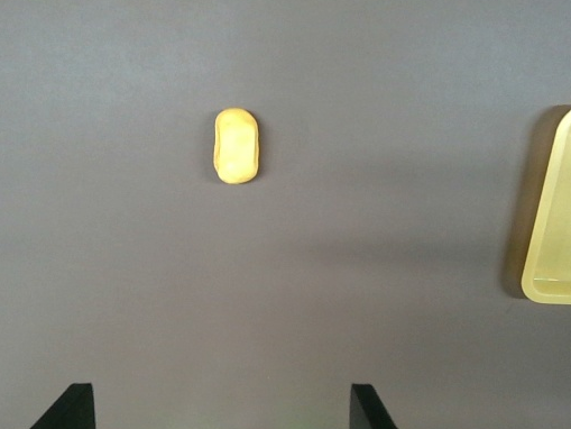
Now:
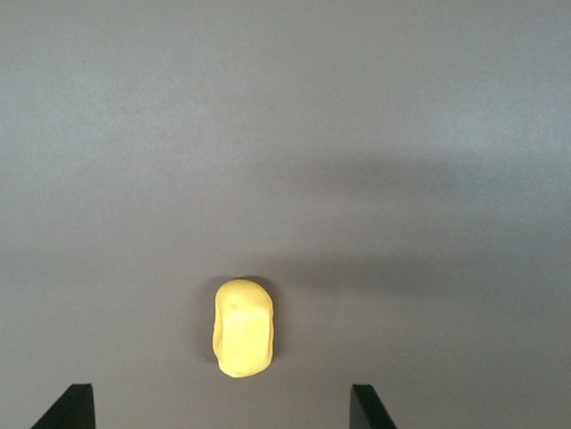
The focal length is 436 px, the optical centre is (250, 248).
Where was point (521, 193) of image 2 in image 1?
[443, 37]
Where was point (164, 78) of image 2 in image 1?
out of view
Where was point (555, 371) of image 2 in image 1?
[473, 181]
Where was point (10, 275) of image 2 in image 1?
[65, 117]
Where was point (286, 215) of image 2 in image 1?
[268, 60]
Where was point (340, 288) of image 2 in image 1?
[310, 117]
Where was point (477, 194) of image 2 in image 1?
[410, 39]
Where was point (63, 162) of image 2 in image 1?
[102, 23]
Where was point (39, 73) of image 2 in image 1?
out of view
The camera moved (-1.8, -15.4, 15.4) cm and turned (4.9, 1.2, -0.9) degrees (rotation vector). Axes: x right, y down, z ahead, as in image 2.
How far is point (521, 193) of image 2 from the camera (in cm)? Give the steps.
In image 1: (443, 37)
Lens distortion: small
Corrected for the turn = (443, 37) rotated by (-4.9, -1.2, 0.9) degrees = (428, 86)
Shift in y = 86 - 193 = -107 px
Pixels from centre = 86 - 248 = -162 px
Depth = (focal length * move down - pixels from centre * move ahead) / shift = (436 * (-15.4) - (-162) * 15.4) / (-107) = (-6714.4 - (-2494.8)) / (-107) = -4219.6 / (-107) = 39.4 cm
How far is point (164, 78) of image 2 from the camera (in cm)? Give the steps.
In image 1: out of view, so can't triangulate
Depth by eye: about 37.4 cm
